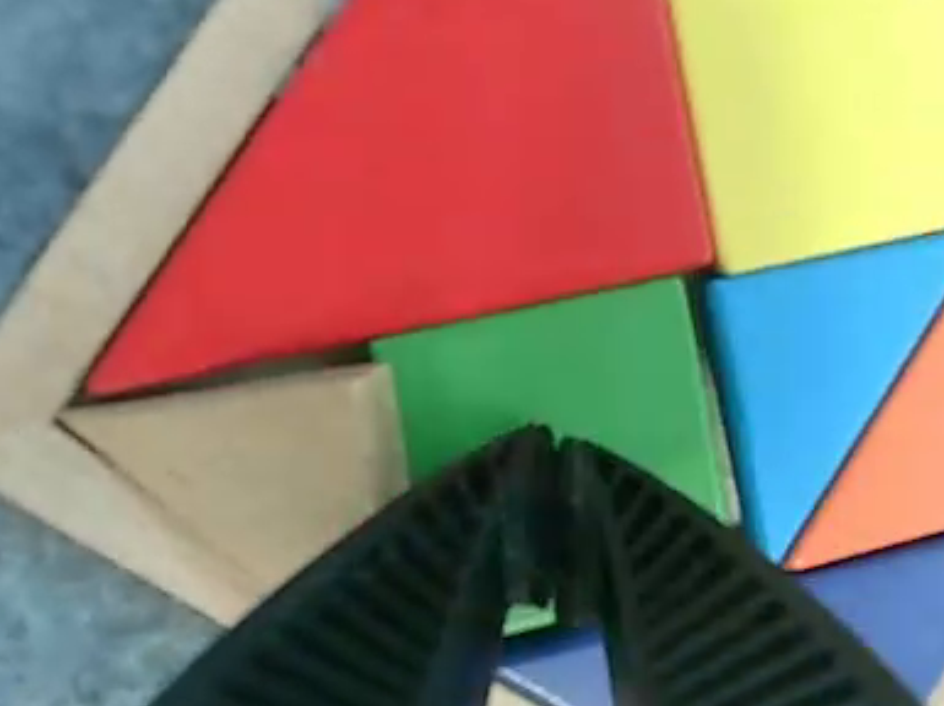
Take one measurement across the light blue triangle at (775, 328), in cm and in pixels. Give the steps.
Real span ≈ 2.4 cm
Edge pixels: (707, 285), (883, 396)
Span in the image = sqrt((883 - 707)^2 + (396 - 285)^2) = 208 px
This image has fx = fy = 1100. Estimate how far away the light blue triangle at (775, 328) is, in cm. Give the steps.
Distance = focal length * real span / span in the image = 1100 * 2.4 / 208 = 12.7 cm
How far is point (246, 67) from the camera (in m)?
0.116
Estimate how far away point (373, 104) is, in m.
0.117
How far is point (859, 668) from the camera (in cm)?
8.9
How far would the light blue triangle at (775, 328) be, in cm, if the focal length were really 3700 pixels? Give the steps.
Distance = focal length * real span / span in the image = 3700 * 2.4 / 208 = 42.7 cm
